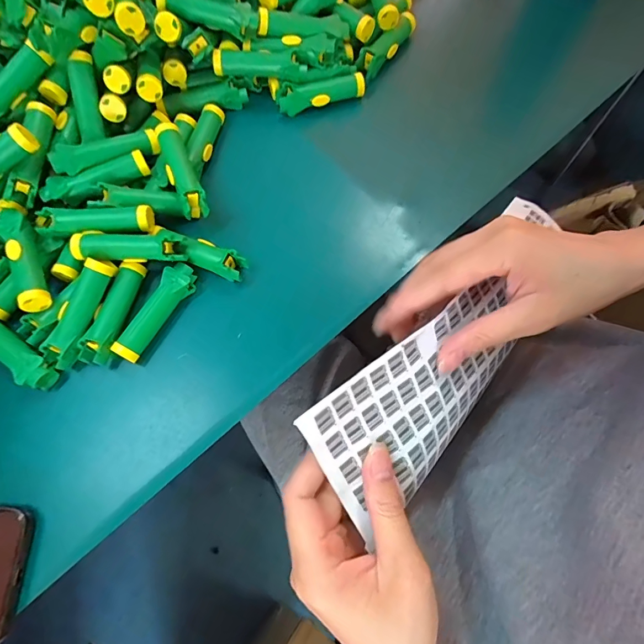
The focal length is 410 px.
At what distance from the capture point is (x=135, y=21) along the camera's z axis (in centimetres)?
29.6

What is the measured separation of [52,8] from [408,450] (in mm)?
434

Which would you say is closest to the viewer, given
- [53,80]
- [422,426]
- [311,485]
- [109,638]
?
[311,485]

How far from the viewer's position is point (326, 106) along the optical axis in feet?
1.244

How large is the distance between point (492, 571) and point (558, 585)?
0.040m

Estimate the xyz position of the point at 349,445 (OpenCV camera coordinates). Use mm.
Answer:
(16, 69, 230)

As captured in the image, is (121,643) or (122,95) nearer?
(122,95)

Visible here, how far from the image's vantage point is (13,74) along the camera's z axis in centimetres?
30.5

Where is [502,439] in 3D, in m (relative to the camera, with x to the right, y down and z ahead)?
(0.150, 0.098, 0.341)

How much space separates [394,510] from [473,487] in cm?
13.0

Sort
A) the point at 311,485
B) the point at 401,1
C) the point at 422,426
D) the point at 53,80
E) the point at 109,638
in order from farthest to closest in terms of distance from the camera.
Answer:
the point at 109,638
the point at 401,1
the point at 53,80
the point at 422,426
the point at 311,485

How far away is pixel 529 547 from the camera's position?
0.264m

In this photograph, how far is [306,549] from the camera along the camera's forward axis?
0.207 m

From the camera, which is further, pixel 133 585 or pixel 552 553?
pixel 133 585

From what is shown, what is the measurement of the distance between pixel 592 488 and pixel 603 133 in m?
1.049

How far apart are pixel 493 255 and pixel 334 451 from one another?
139mm

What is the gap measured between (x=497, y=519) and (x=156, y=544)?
2.840 ft

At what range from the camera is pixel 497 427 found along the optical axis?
0.352 metres

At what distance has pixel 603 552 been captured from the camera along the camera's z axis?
0.708 feet

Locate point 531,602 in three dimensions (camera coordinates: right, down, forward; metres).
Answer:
(0.120, 0.160, 0.235)

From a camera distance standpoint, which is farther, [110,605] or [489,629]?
[110,605]

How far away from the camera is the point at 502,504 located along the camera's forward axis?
0.297 m

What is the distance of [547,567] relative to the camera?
0.247m
